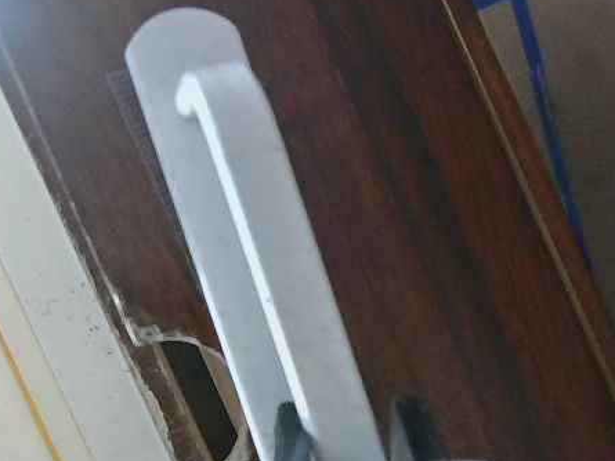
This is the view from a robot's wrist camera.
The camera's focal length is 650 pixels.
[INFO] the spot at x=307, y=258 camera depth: 5.5 inches.
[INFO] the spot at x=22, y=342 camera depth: 10.0 inches.
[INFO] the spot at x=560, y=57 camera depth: 10.5 inches.
